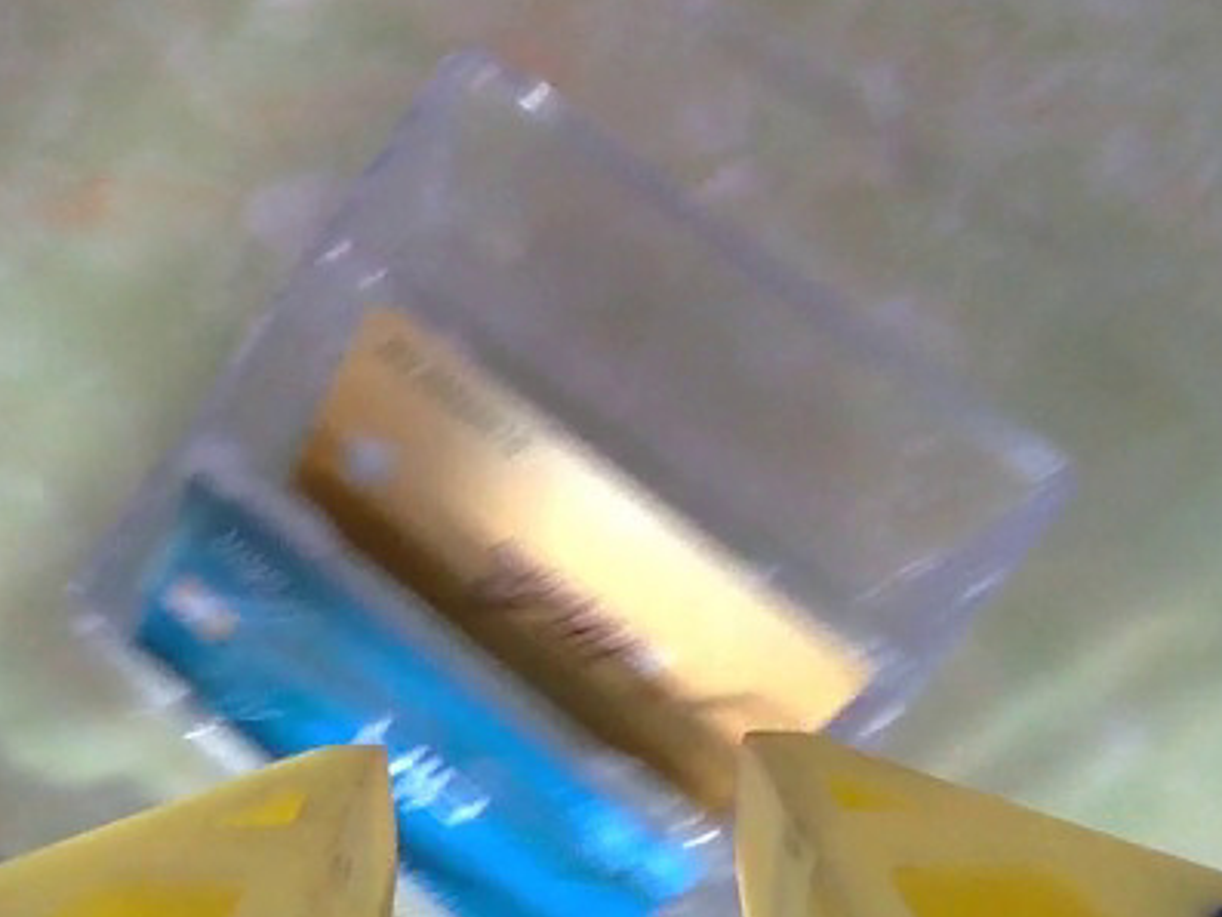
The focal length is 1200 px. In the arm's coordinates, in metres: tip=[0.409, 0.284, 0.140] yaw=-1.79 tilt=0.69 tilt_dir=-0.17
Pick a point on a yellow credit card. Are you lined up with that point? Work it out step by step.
Yellow credit card: pixel (540, 549)
Where the gripper would land, going straight down: (587, 727)
Offset right in the picture ~ -0.006 m
Offset up in the picture ~ 0.025 m
Picture right, in the arm's axes = (cos(yaw), sin(yaw)) = (cos(-1.79), sin(-1.79)) = (-0.217, -0.976)
Picture up, in the arm's axes = (-sin(yaw), cos(yaw)) = (0.976, -0.217)
Move = offset right * picture right + offset up * picture up = -0.006 * (-0.217, -0.976) + 0.025 * (0.976, -0.217) = (0.026, 0.000) m
New position = tip + move = (0.409, 0.284) + (0.026, 0.000) = (0.435, 0.284) m
Length of the move = sqrt(0.026**2 + 0.000**2) = 0.026 m
Lined up (within 0.02 m)? 0.026 >= 0.02, so no
